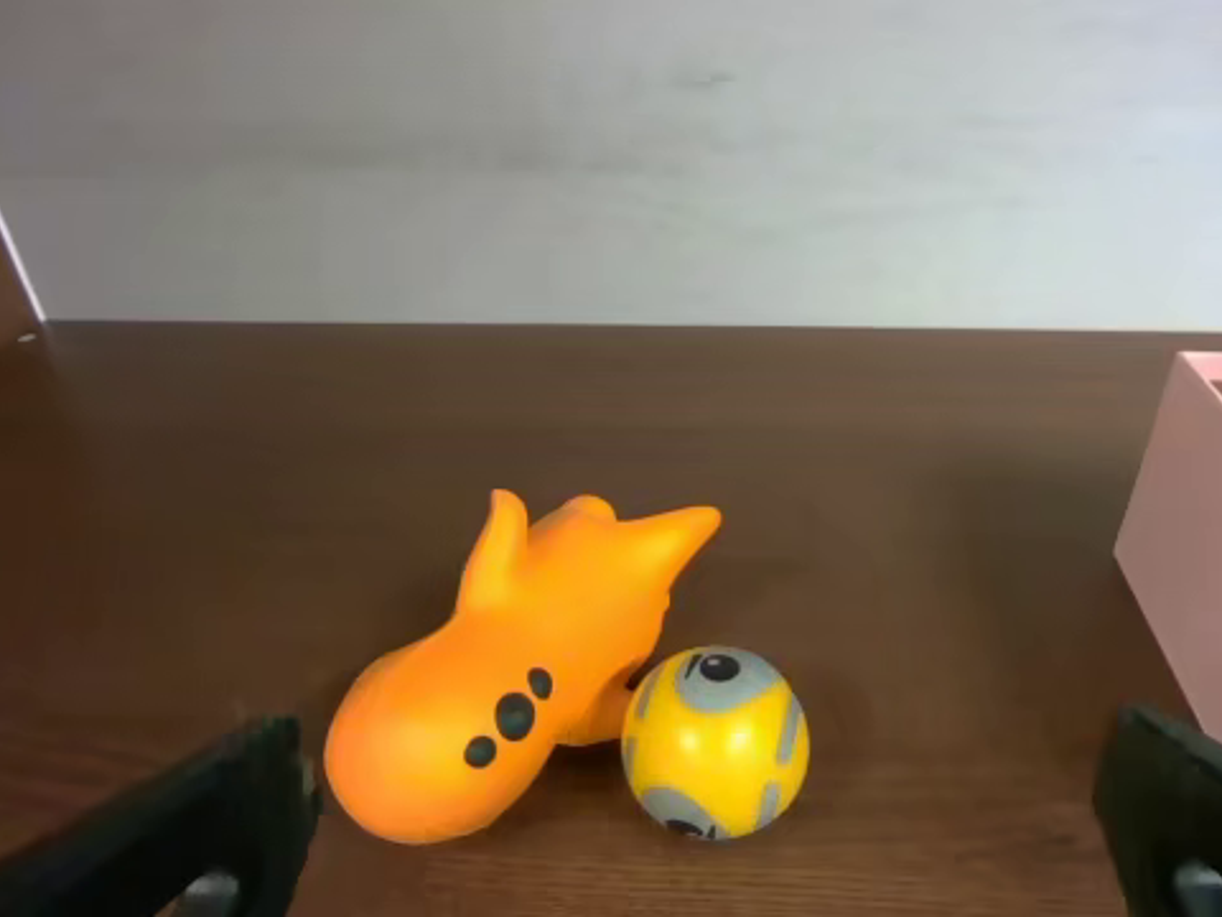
Q1. If a divider is placed between the yellow ball located at 714,739 and the orange toy located at 459,711, on which side of it in the image does the yellow ball located at 714,739 end up, left or right?
A1. Right

Q2. Mirror the photo across its vertical centre line. From the orange toy located at 459,711, which way is the yellow ball located at 714,739 now, right or left?
A2. Left

